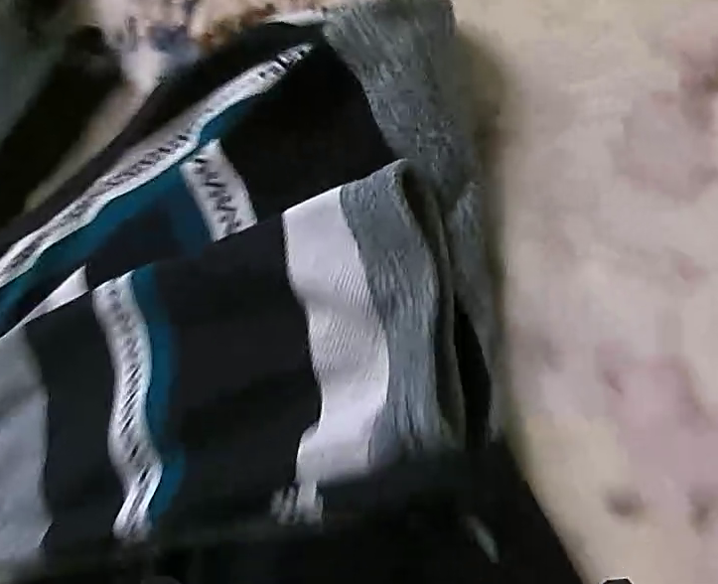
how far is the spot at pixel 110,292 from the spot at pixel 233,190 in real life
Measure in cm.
9.8

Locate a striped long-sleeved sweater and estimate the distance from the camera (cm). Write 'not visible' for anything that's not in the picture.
215,357, 28.3 cm

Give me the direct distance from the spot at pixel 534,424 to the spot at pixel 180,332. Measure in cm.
17.6

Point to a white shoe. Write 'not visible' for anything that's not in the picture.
not visible

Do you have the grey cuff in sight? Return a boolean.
true

